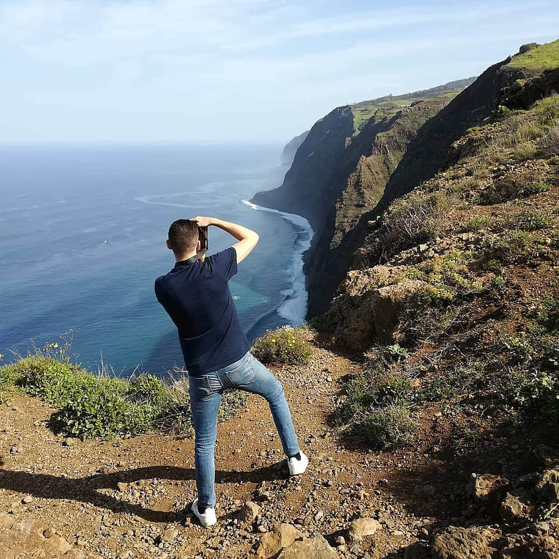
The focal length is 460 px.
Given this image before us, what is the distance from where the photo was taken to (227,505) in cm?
358

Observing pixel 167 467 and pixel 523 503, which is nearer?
pixel 523 503

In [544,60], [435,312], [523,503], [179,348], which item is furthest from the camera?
[179,348]

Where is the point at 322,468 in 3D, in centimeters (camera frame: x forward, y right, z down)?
(381, 36, 157)

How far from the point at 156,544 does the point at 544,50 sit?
3568 cm

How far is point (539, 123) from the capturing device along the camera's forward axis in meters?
12.3

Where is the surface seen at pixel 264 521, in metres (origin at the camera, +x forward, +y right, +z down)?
(3.26, -0.11, 1.72)

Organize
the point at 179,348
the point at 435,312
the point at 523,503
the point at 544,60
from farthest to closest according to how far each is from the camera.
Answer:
the point at 179,348, the point at 544,60, the point at 435,312, the point at 523,503

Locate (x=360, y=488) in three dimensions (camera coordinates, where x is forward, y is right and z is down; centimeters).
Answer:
(350, 62, 160)

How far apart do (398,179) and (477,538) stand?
36.1 meters

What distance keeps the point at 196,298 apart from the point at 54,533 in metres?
2.02

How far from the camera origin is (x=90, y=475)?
4.23 meters

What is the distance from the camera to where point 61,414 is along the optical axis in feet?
17.0

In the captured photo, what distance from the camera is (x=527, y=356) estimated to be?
4.22 meters

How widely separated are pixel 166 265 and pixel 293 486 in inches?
2156

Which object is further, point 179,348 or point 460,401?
point 179,348

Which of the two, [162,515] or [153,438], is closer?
[162,515]

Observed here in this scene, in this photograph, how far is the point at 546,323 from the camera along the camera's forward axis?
182 inches

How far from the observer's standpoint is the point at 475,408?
396cm

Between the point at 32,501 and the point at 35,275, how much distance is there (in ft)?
186

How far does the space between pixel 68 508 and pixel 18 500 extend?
1.54 ft

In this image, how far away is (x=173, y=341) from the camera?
37375 mm

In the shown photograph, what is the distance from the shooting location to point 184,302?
10.0 feet
